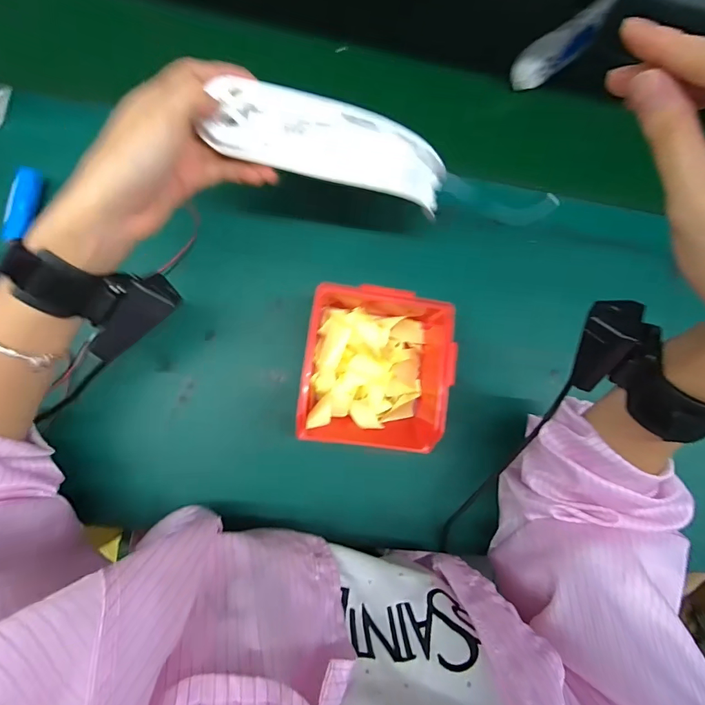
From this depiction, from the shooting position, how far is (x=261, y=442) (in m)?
0.39

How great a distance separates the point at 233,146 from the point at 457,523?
0.39 meters

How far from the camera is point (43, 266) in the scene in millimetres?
245

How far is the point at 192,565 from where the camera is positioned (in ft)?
0.72

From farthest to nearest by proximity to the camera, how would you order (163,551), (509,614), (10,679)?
(509,614) > (163,551) > (10,679)

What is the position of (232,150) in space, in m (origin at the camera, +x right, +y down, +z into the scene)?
(-0.088, -0.148, 0.297)

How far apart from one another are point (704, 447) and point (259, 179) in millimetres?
987

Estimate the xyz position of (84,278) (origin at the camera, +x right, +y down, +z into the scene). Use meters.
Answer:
(-0.171, -0.047, 0.259)

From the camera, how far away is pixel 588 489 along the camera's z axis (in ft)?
0.99

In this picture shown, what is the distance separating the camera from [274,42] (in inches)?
19.07

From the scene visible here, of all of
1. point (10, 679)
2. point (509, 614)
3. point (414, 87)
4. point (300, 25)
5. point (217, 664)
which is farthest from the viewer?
point (300, 25)

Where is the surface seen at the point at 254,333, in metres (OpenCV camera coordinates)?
(-0.095, -0.018, 0.391)

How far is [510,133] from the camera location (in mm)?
446

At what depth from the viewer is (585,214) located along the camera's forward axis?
37.6cm

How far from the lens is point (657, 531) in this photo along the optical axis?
0.30 m

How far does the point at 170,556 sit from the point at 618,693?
0.843 feet

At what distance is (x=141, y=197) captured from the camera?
10.25 inches

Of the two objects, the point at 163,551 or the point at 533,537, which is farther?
the point at 533,537

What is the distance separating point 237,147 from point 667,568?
1.439ft

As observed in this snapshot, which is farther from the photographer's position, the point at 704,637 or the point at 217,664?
the point at 704,637

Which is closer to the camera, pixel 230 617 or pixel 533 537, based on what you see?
pixel 230 617

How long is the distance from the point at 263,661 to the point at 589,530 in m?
0.25

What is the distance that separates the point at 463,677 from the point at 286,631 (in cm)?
10.5
